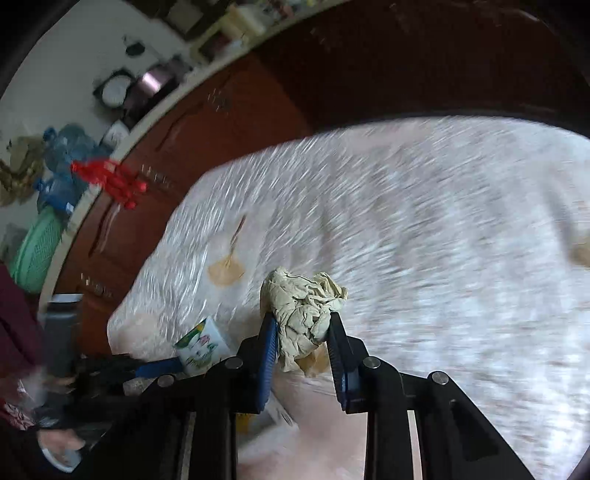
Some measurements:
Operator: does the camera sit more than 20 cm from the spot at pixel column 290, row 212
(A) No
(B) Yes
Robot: B
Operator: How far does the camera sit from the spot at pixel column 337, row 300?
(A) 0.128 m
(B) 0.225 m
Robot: A
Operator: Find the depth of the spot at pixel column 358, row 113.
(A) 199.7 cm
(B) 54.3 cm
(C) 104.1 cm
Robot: C
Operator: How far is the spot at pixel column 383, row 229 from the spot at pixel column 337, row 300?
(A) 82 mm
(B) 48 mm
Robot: A
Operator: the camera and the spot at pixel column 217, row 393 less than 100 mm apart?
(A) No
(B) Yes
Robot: B
